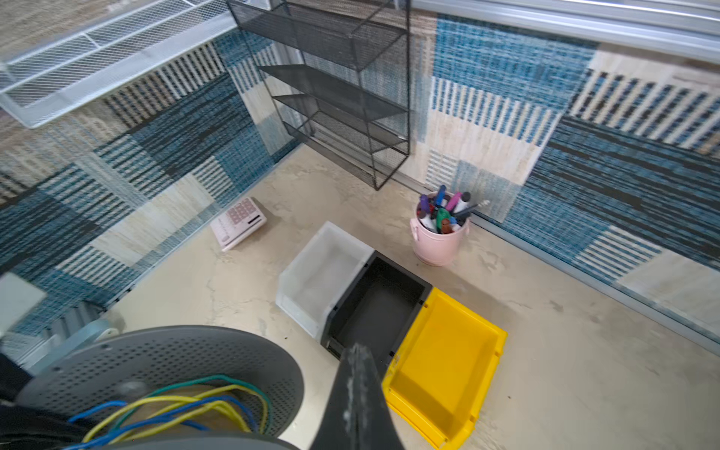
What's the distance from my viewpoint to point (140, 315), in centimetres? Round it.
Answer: 57 centimeters.
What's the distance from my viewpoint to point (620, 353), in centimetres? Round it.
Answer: 41 centimeters.
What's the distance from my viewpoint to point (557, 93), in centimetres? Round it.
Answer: 36 centimeters.
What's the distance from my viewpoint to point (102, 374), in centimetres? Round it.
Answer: 16 centimeters.
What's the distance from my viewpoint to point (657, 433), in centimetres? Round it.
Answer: 35 centimeters.
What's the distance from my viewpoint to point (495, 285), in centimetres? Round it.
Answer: 49 centimeters.
